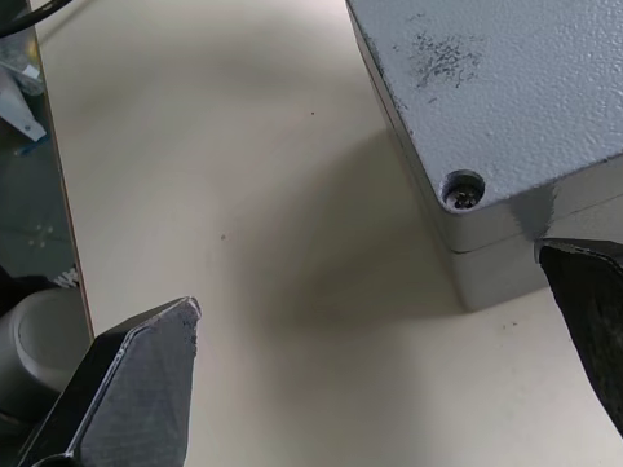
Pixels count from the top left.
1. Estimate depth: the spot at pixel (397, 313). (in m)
0.148 meters
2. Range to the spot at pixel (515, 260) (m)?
0.114 meters
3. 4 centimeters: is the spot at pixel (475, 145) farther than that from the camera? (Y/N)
Y
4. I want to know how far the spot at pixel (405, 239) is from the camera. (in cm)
15.9 centimeters
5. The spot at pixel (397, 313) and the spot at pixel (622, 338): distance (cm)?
7.9 centimeters
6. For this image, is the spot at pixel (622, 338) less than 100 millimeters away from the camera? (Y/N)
Y
